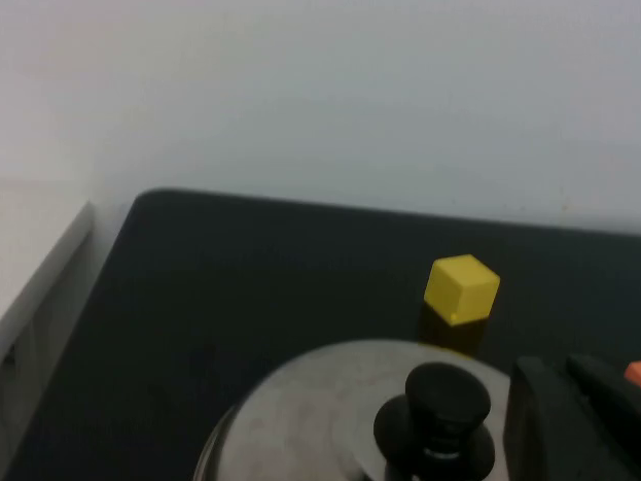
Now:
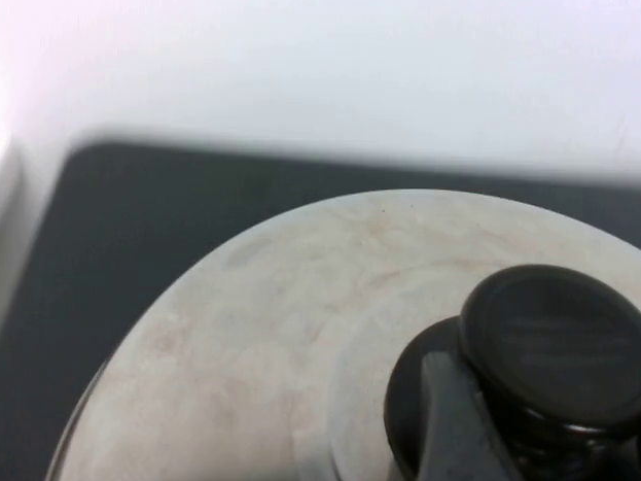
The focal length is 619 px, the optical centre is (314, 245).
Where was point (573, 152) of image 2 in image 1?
[535, 198]
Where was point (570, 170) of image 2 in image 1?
[534, 214]
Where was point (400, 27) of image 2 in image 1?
[389, 95]
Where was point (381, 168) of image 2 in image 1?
[378, 209]
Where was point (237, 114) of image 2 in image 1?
[263, 165]
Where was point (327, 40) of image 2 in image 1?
[334, 106]
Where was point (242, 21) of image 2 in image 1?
[269, 91]
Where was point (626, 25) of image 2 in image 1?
[564, 93]
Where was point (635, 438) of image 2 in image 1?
on the gripper
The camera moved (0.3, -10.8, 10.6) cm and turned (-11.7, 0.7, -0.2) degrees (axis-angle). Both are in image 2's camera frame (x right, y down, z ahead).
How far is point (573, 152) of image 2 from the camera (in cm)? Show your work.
In image 1: (535, 198)
Lens distortion: small
Without the rotation = (535, 198) rotated by (11.7, -0.7, 0.2) degrees = (535, 68)
Parallax in y = 68 - 152 = -84 px
Pixels from centre = 68 - 245 = -177 px
Depth = (focal length × move down - pixels from centre × move ahead) / parallax = (619 × (-10.8) - (-177) × 10.6) / (-84) = (-6685.2 - (-1876.2)) / (-84) = -4809 / (-84) = 57.2 cm
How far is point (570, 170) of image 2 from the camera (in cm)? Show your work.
In image 1: (534, 214)
Lens distortion: small
Without the rotation = (534, 214) rotated by (11.7, -0.7, 0.2) degrees = (533, 85)
Parallax in y = 85 - 170 = -85 px
Pixels from centre = 85 - 245 = -160 px
Depth = (focal length × move down - pixels from centre × move ahead) / parallax = (619 × (-10.8) - (-160) × 10.6) / (-85) = (-6685.2 - (-1696)) / (-85) = -4989.2 / (-85) = 58.7 cm
